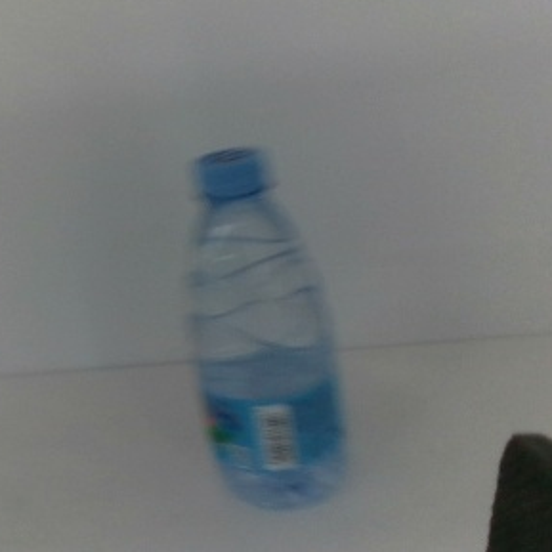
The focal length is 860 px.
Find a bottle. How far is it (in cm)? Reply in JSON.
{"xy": [258, 325], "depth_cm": 37.9}
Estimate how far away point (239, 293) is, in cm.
37.8
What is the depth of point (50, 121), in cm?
50.7
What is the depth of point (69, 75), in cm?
49.5
